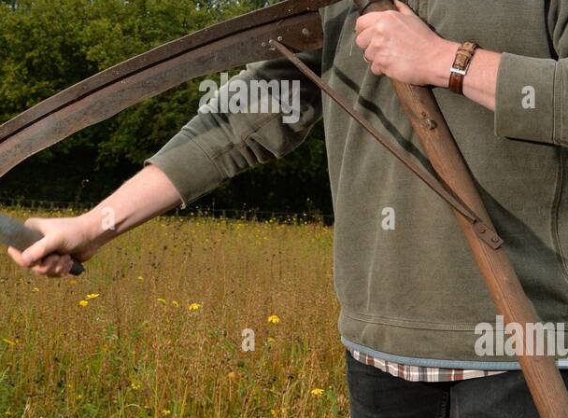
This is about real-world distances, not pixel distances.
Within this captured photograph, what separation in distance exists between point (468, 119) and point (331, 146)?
0.38m

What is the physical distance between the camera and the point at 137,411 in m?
4.14

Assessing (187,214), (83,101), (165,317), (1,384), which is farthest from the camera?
(187,214)

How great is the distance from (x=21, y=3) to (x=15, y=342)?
93.4 feet

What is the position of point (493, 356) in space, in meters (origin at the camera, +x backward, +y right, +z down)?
(-1.70, 0.39, 0.27)

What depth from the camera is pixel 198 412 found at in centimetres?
417

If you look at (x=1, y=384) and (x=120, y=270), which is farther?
(x=120, y=270)

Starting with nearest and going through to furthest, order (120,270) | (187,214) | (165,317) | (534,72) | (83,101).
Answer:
(534,72) → (83,101) → (165,317) → (120,270) → (187,214)

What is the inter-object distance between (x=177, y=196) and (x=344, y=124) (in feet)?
1.36

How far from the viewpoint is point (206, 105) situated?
214 centimetres

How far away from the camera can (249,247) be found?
9.82 meters

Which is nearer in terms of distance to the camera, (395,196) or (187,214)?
(395,196)

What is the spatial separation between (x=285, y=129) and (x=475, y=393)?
750mm

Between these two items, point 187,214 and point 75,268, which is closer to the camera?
point 75,268

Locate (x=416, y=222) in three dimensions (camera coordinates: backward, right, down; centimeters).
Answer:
(-181, 26, 3)

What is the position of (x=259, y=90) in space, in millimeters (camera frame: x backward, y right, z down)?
(-2092, -58, -278)

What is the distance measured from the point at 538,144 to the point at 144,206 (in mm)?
861

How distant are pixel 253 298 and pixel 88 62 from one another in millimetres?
25136

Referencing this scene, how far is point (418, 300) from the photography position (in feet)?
5.85

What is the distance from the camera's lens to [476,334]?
1.71 m

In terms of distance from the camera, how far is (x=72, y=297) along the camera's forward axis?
5518 mm

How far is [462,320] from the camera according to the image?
1.74 meters

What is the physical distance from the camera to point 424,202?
5.90 feet
